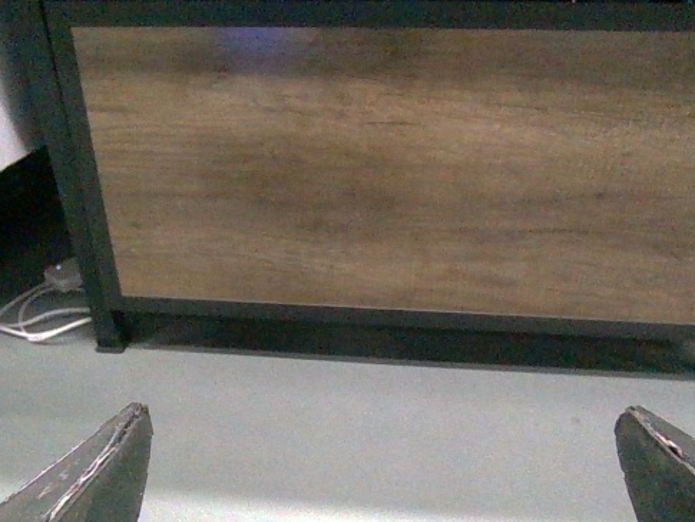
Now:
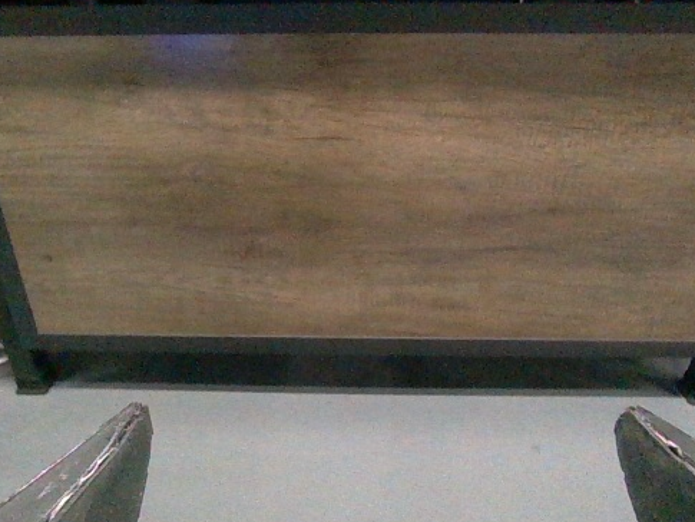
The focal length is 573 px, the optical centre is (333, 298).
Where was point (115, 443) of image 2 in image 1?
on the gripper
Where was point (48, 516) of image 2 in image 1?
on the gripper
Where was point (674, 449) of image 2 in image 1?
on the gripper
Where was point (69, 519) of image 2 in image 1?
on the gripper
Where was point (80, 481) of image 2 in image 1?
on the gripper
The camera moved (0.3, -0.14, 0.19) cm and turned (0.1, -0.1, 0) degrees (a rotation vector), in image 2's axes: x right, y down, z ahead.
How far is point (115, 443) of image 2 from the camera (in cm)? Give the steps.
Match in image 1: it moves with the camera, so can't triangulate
Depth ≈ 8.5 cm
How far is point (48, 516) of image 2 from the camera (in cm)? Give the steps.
Match in image 1: it moves with the camera, so can't triangulate
Depth ≈ 7.0 cm
